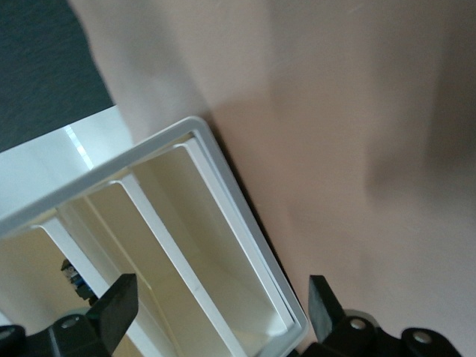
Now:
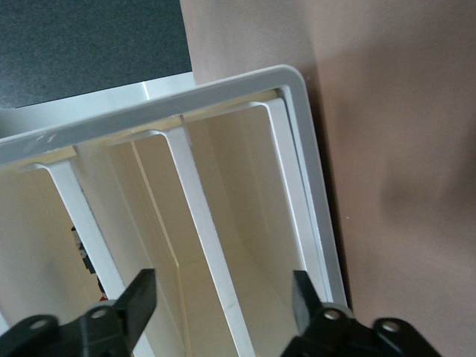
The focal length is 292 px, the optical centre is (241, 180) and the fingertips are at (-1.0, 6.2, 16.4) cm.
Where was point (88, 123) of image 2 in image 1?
[62, 189]
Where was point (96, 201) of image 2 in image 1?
[79, 241]
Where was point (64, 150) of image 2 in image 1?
[50, 211]
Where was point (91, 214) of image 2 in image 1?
[81, 250]
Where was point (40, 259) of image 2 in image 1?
[34, 298]
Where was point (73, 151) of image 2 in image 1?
[55, 210]
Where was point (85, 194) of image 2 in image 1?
[72, 237]
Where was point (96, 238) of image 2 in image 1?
[88, 266]
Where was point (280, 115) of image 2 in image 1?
[196, 149]
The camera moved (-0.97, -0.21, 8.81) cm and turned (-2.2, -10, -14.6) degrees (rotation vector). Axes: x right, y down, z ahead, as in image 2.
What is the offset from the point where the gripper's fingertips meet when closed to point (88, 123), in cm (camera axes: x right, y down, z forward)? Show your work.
Same point in image 1: (62, 189)
Lens distortion: small
Corrected for the turn = (62, 189) rotated by (2.2, 10, 14.6) degrees = (130, 142)
Disparity in x = 130 - 88 = 42 px
Pixels from centre = 130 - 241 = -111 px
Depth = (focal length * move right - pixels from centre * move ahead) / disparity = (292 * (-0.97) - (-111) * 8.81) / 42 = (-283.24 - (-977.91)) / 42 = 694.67 / 42 = 16.5 cm
Right of the camera ~ -8.8 cm
Down from the camera ~ -3.3 cm
Offset = (right, down, depth) - fingertips = (-8.8, -3.3, 16.5) - (-1.0, 6.2, 16.4) = (-7.8, -9.5, 0.1) cm
Would closing now pinch that exact spot? no
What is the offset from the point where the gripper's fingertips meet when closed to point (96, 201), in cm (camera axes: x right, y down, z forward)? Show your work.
Same point in image 1: (79, 241)
Lens distortion: small
Corrected for the turn = (79, 241) rotated by (2.2, 10, 14.6) degrees = (133, 192)
Disparity in x = 133 - 96 = 37 px
Pixels from centre = 133 - 241 = -108 px
Depth = (focal length * move right - pixels from centre * move ahead) / disparity = (292 * (-0.97) - (-108) * 8.81) / 37 = (-283.24 - (-951.48)) / 37 = 668.24 / 37 = 18.1 cm
Right of the camera = (x - centre x) * depth / focal length = (96 - 241) * 18.1 / 292 = -9.0 cm
Down from the camera = (y - centre y) * depth / focal length = (201 - 180) * 18.1 / 292 = 1.3 cm
Offset = (right, down, depth) - fingertips = (-9.0, 1.3, 18.1) - (-1.0, 6.2, 16.4) = (-8.0, -4.9, 1.7) cm
Would closing now pinch that exact spot? no
